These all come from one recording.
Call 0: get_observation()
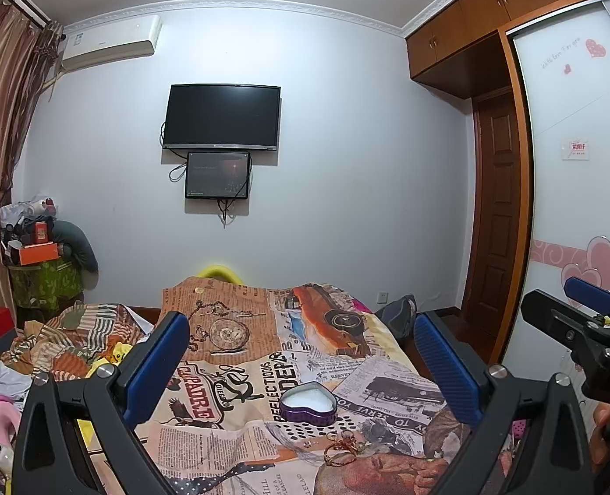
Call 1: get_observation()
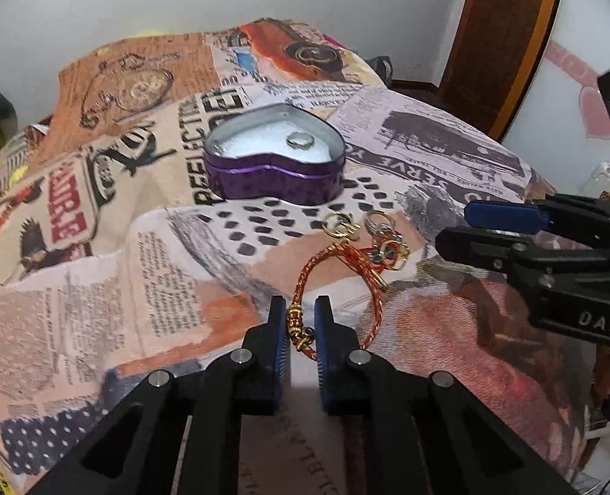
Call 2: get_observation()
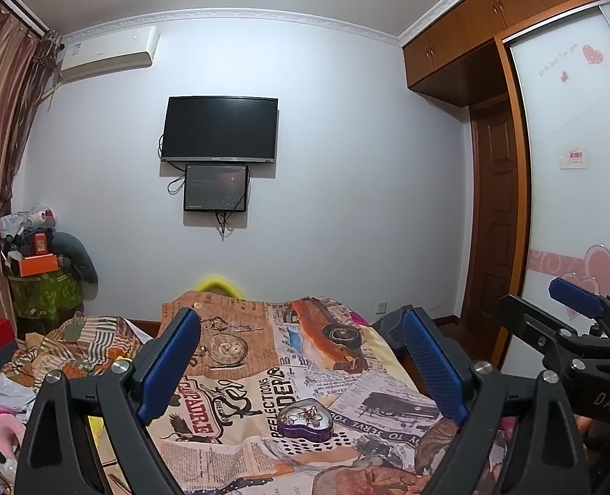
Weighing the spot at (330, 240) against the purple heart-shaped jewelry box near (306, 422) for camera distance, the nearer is the purple heart-shaped jewelry box near (306, 422).
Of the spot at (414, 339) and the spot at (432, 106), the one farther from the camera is the spot at (432, 106).
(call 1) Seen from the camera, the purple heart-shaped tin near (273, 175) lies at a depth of 0.17 m.
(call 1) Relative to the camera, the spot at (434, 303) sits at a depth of 0.13 m.
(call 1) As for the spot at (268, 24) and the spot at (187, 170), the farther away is the spot at (268, 24).
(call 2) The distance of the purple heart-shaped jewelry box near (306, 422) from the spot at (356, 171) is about 1.66 m.
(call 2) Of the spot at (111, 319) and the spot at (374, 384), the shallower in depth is the spot at (374, 384).
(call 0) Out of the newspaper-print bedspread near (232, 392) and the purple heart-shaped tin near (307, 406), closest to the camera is the purple heart-shaped tin.
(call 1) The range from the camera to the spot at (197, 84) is 0.40 m.
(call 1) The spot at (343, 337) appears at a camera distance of 0.09 m.
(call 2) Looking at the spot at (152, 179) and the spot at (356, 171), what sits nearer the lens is the spot at (152, 179).
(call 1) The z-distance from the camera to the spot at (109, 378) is 0.09 m.
